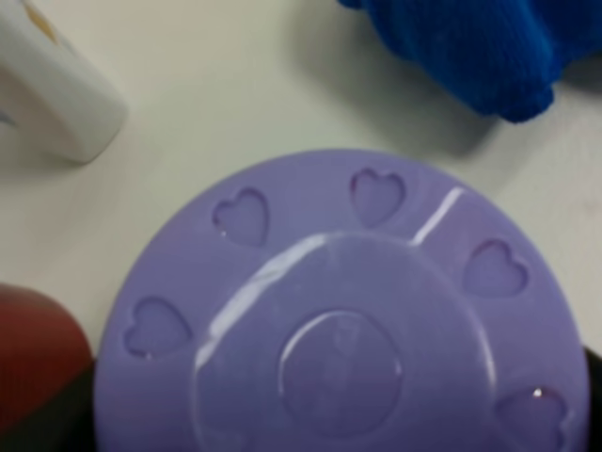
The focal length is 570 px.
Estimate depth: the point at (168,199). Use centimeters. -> 19.2 centimeters.
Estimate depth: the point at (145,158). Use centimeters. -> 19.9 centimeters.
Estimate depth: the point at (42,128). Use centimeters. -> 18.1 centimeters.
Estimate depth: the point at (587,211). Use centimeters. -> 16.7 centimeters.
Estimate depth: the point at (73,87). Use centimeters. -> 17.8 centimeters.
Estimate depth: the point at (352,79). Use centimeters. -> 19.4 centimeters.
